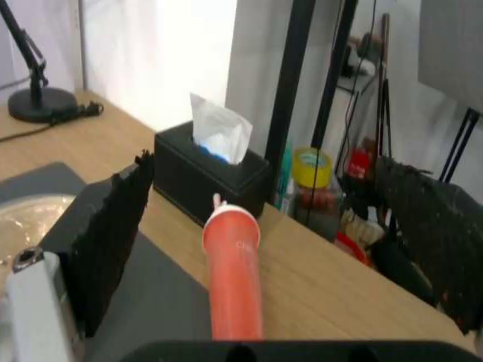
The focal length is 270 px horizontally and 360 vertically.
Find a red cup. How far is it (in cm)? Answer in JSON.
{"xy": [230, 239], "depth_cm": 38.6}
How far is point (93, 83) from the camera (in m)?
0.833
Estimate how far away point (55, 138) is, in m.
0.610
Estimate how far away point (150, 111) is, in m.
0.722
